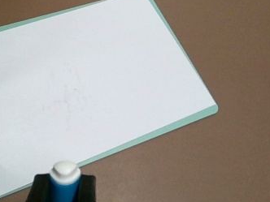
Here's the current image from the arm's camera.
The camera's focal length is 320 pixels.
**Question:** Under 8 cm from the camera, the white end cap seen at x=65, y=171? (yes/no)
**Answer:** No.

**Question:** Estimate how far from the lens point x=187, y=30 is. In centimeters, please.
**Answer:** About 48.5 cm.

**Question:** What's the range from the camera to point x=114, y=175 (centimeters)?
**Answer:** About 37.4 cm.

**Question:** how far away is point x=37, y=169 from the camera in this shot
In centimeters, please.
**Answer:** About 35.3 cm.

